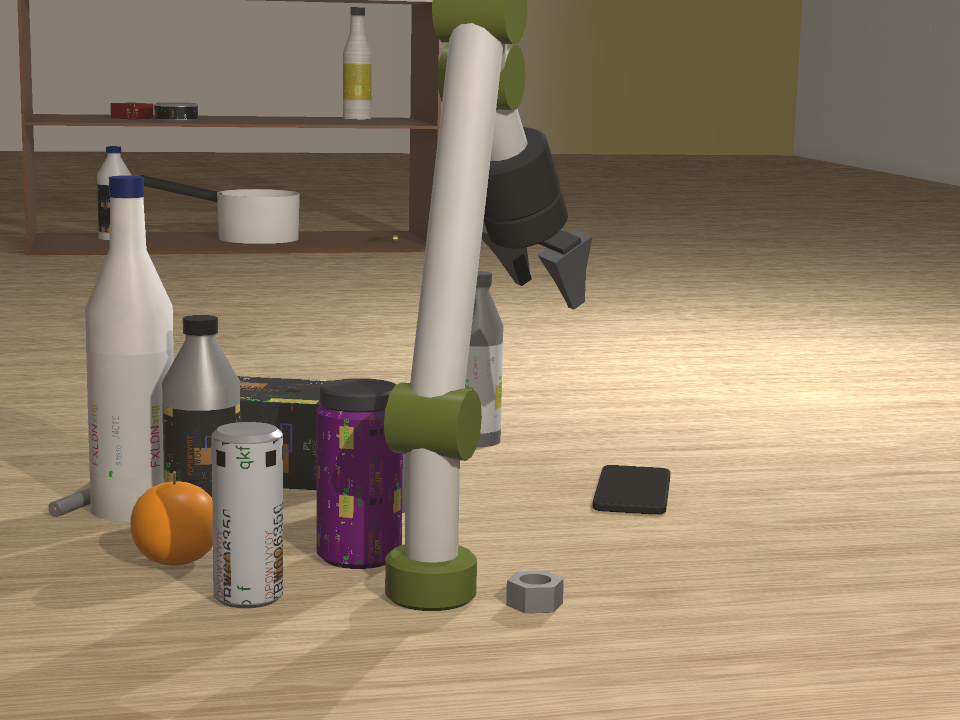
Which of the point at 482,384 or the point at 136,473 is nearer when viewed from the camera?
the point at 136,473

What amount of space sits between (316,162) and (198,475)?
416.2cm

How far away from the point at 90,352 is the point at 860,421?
35.74 inches

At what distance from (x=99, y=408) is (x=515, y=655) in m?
0.48

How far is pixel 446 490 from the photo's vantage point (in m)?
1.21

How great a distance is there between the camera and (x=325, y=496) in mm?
1304

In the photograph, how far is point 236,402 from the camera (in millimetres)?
1393

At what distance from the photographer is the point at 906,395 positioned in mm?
2008

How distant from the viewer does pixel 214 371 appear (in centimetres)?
137.6

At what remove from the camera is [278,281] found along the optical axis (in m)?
2.82

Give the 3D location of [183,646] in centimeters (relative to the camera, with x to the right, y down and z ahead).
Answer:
(-21.0, 20.3, 113.8)

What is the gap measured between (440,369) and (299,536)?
0.888 feet

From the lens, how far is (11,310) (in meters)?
2.48

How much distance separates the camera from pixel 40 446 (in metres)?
1.67

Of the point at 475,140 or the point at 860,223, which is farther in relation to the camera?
the point at 860,223

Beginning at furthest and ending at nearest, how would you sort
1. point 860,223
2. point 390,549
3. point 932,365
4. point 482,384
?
1. point 860,223
2. point 932,365
3. point 482,384
4. point 390,549

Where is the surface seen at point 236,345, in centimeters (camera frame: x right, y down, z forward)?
(-33.9, -2.0, 223.7)
